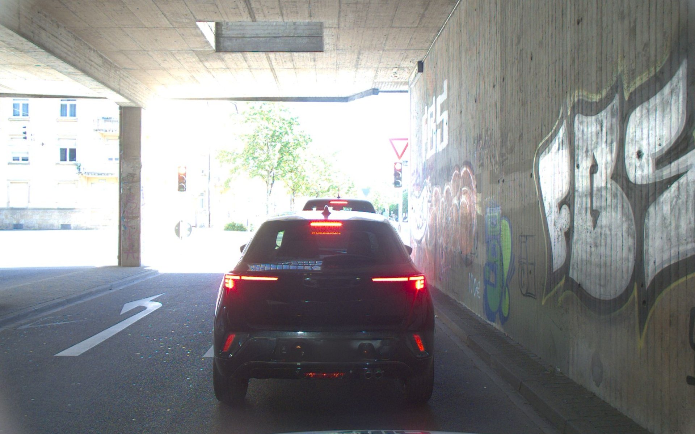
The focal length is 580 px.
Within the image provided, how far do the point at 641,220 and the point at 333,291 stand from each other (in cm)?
228

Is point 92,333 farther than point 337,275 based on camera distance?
Yes

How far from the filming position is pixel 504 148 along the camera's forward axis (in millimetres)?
7450

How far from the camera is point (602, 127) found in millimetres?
4789

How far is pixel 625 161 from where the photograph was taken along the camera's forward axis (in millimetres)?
4420

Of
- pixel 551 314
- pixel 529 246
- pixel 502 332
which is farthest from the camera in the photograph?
pixel 502 332

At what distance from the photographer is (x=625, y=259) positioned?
14.5 ft

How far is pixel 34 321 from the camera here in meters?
8.03

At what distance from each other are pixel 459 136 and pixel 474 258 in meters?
2.14

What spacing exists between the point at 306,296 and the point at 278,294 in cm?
21

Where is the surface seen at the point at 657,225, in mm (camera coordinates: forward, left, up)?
(3984, -2076, -80)

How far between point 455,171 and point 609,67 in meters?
5.67

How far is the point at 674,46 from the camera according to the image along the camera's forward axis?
3.79 meters

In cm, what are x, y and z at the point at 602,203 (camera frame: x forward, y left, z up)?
(477, -204, 8)

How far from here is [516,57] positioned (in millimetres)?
6984

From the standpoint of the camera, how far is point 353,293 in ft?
13.9

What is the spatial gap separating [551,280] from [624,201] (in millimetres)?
1628

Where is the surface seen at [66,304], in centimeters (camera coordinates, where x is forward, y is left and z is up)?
(945, 464, -141)

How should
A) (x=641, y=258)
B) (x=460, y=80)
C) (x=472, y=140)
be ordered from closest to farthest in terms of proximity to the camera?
1. (x=641, y=258)
2. (x=472, y=140)
3. (x=460, y=80)

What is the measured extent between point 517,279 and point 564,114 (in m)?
2.10

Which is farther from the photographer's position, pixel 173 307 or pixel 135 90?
pixel 135 90

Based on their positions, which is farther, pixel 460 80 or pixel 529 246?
pixel 460 80

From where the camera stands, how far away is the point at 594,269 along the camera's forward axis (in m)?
4.92
